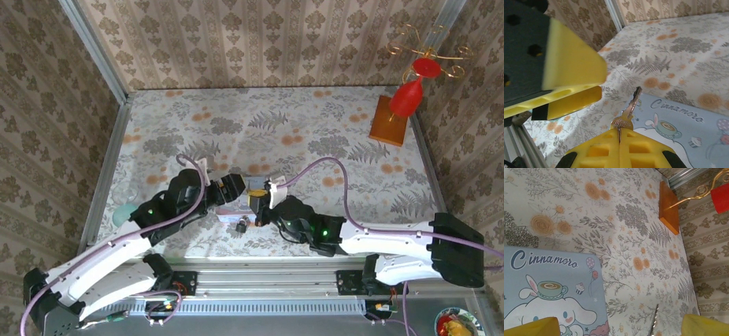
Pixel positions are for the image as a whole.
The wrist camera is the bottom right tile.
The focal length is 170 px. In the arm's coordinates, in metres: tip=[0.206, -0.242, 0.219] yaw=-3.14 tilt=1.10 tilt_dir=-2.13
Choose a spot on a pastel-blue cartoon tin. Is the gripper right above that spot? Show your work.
Pastel-blue cartoon tin: at (538, 288)
Spot straight below the gripper: (513, 330)
Gap right in the picture ~ -0.003 m
Gap up in the picture ~ 0.044 m
Picture right, in the arm's axes = (cos(yaw), sin(yaw)) = (cos(-3.14), sin(-3.14)) = (-1.000, -0.002)
Picture up, in the arm's axes = (-sin(yaw), cos(yaw)) = (0.002, -1.000)
Move = gap right * picture right + gap up * picture up = -0.003 * (-1.000, -0.002) + 0.044 * (0.002, -1.000) = (0.003, -0.044) m
Target = tip + move = (0.206, -0.242) + (0.003, -0.044) = (0.209, -0.286) m
Length of the move = sqrt(0.003**2 + (-0.044)**2) = 0.044 m
Lined up (within 0.02 m)? 0.044 >= 0.02, so no
